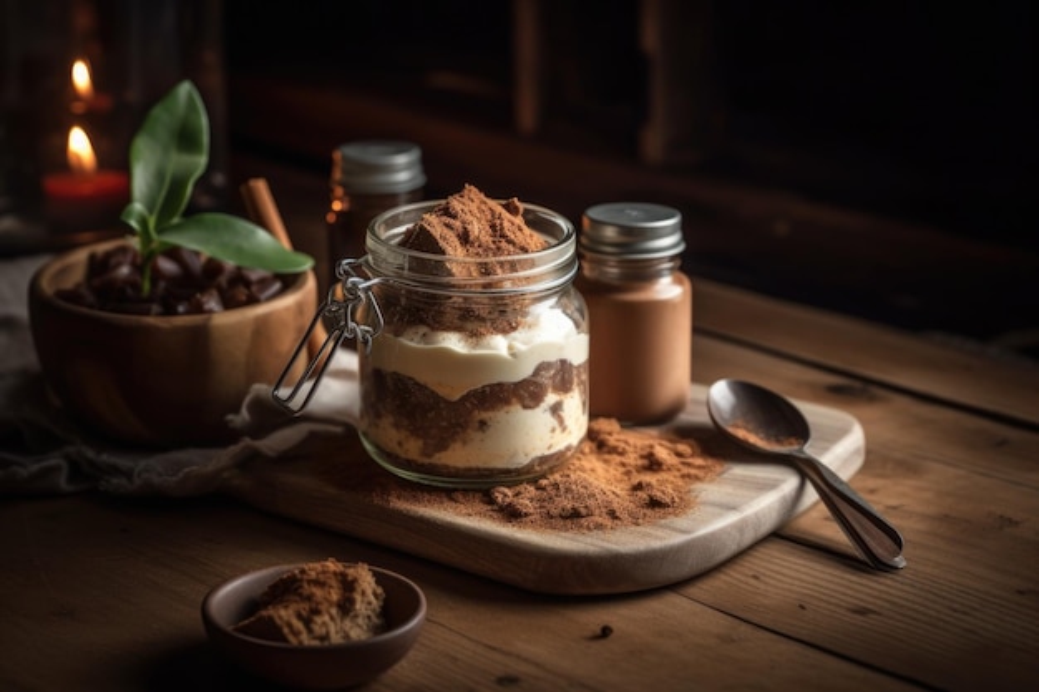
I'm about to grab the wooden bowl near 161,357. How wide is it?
Around 10.5 cm, I'd say.

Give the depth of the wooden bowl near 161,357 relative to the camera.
Looks like 96.2 cm.

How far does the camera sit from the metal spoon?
About 97.7 cm from the camera.

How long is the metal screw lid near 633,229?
I'd put the metal screw lid near 633,229 at 4.0 cm.

